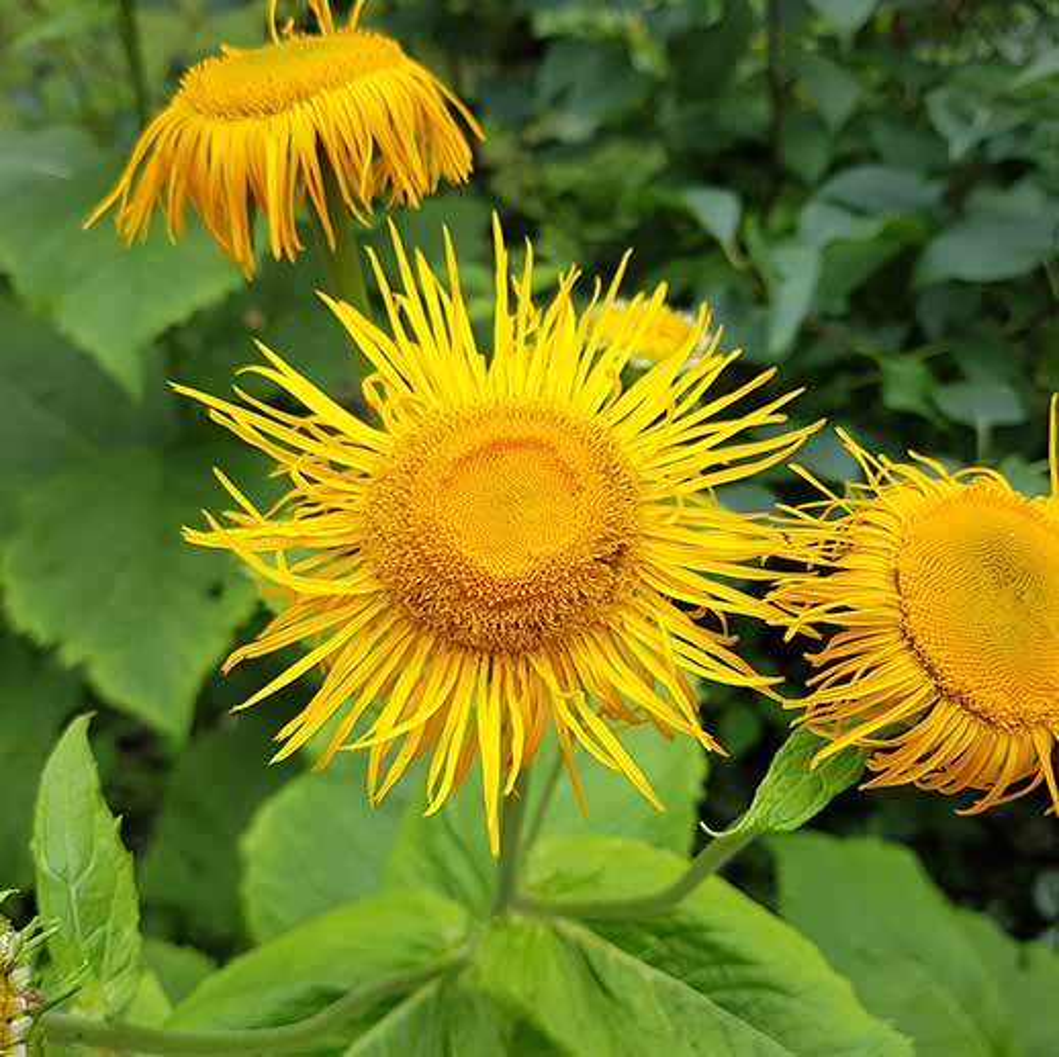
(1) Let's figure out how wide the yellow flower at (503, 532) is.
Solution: 0.080 m
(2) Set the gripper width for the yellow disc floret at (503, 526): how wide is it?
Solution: 0.034 m
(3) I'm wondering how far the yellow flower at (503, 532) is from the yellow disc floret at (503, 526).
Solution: 0.001 m
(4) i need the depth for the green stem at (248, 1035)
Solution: 0.253 m
